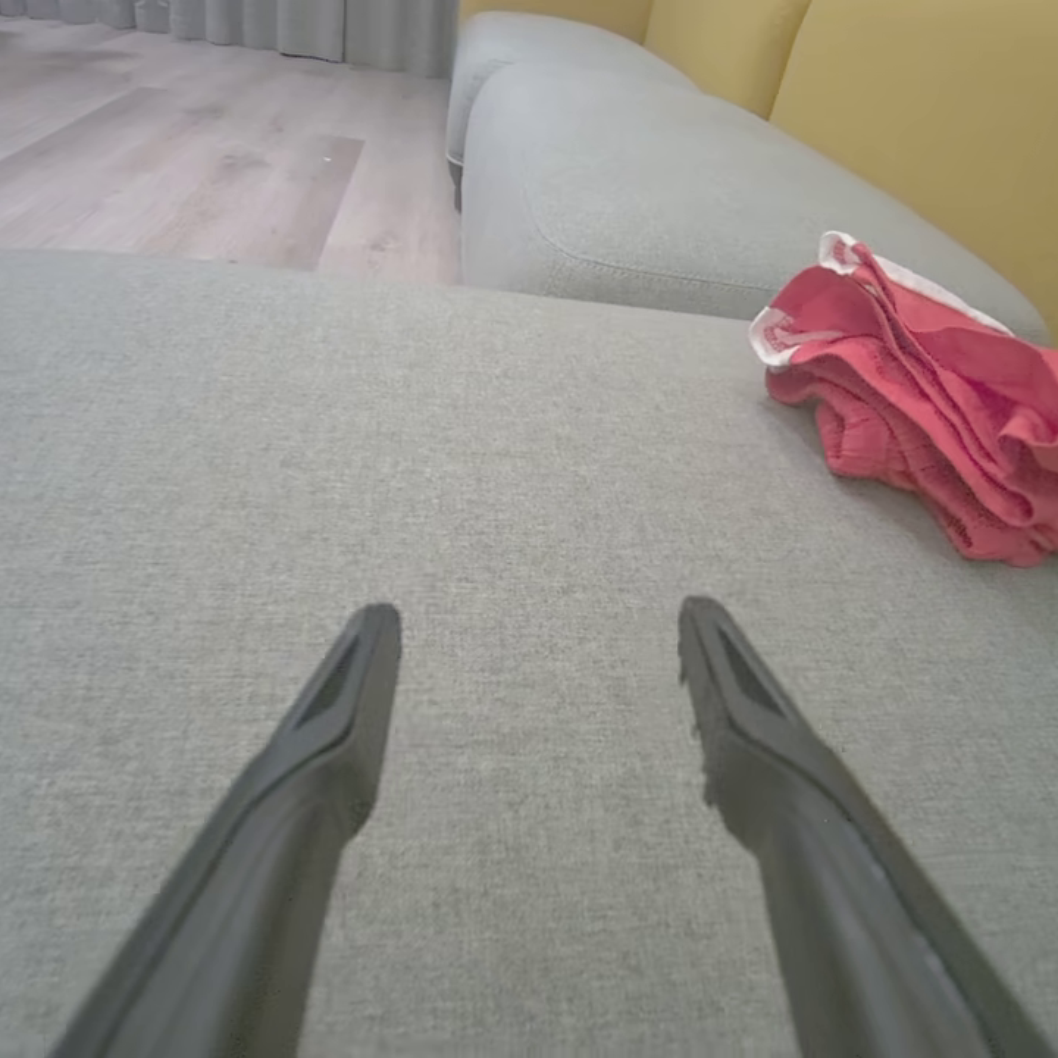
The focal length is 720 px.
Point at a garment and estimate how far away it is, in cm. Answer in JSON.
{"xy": [997, 423], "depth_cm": 26.1}
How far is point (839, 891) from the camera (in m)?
0.064
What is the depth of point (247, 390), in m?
0.281
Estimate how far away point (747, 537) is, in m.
0.252
